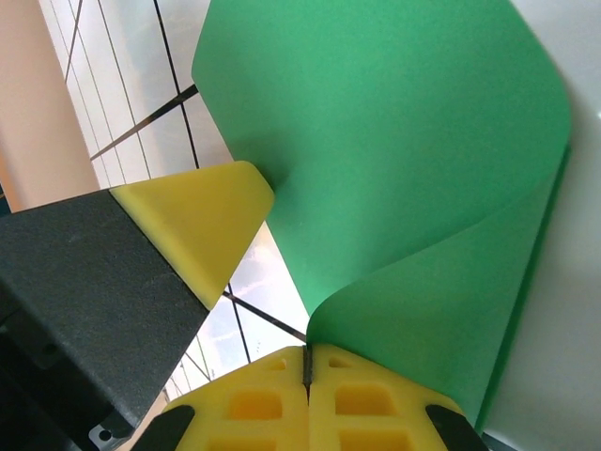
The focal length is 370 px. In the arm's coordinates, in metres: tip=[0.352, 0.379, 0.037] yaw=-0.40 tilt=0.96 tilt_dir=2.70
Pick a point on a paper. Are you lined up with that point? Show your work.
Paper: at (393, 142)
Going straight down, the gripper lands at: (371, 332)
Gap right in the image ≈ 0.004 m
Gap up in the image ≈ 0.054 m
Image right, in the arm's axes = (cos(yaw), sin(yaw)) = (cos(-0.40), sin(-0.40)) = (0.921, -0.389)
Image up, in the arm's axes = (-sin(yaw), cos(yaw)) = (0.389, 0.921)
Move = gap right × image right + gap up × image up = 0.004 × (0.921, -0.389) + 0.054 × (0.389, 0.921) = (0.025, 0.048) m
New position = tip + move = (0.352, 0.379) + (0.025, 0.048) = (0.377, 0.427) m
Distance to move = √(0.025² + 0.048²) = 0.054 m
Lined up (within 0.02 m)? 0.054 ≥ 0.02, so no
